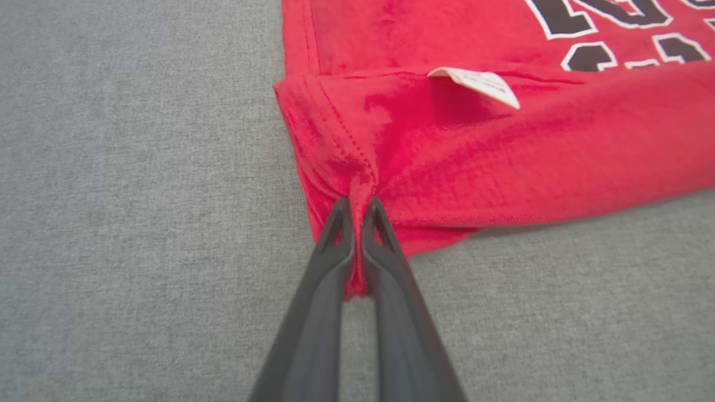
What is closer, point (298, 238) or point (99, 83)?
point (298, 238)

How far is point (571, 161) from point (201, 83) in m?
0.18

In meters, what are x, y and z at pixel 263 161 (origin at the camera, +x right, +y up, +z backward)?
(-0.042, 0.018, -0.138)

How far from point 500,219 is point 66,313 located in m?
0.18

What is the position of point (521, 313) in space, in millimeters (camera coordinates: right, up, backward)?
(62, -43, -120)

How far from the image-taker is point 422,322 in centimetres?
6.5

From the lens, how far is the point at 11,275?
12.3 centimetres

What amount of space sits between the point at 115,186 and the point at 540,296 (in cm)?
18.7

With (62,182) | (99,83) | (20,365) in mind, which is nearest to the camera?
(20,365)

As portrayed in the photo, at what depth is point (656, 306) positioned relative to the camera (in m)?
0.12

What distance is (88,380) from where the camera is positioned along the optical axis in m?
0.11

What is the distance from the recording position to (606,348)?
0.385 ft

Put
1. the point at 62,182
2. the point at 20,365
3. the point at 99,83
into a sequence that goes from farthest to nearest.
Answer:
the point at 99,83 → the point at 62,182 → the point at 20,365

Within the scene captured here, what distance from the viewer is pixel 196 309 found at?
0.12 metres

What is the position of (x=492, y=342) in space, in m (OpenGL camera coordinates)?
(0.050, -0.053, -0.118)

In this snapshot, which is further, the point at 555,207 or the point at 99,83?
the point at 99,83

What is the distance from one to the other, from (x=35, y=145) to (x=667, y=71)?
1.012ft

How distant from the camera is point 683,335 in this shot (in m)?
0.12

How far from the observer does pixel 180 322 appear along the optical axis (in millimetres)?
119

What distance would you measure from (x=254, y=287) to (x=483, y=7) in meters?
0.18

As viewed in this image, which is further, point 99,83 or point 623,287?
point 99,83

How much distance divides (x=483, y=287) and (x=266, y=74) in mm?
141

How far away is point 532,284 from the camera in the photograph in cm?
12.3
